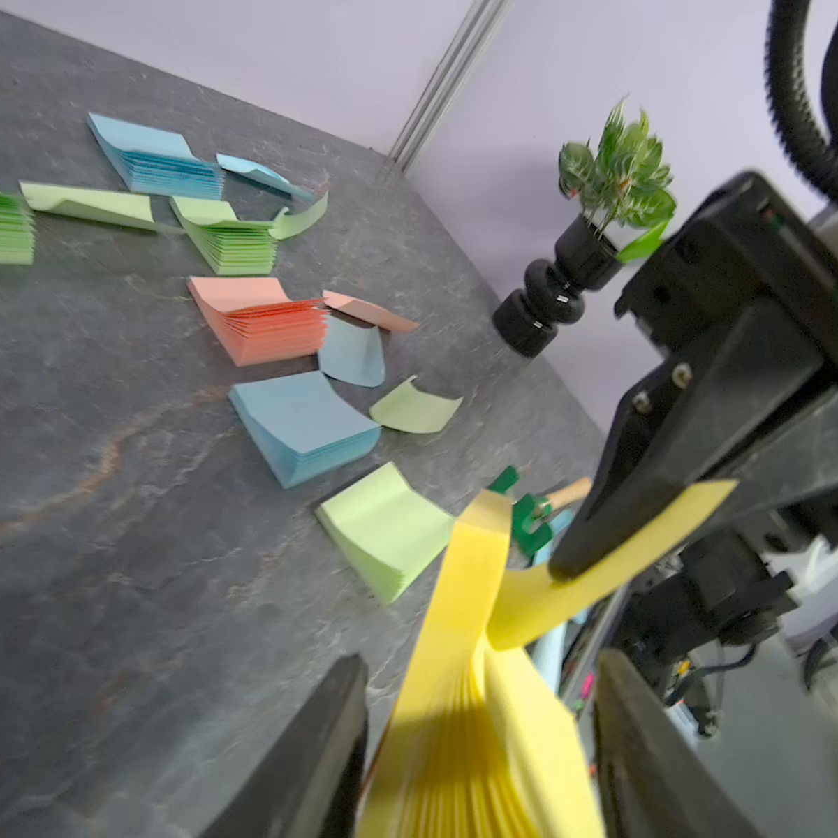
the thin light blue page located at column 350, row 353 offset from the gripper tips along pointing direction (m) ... 0.349
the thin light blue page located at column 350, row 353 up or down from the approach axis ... down
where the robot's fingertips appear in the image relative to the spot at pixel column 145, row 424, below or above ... below
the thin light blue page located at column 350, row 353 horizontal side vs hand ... left
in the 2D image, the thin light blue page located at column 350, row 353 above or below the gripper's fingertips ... above
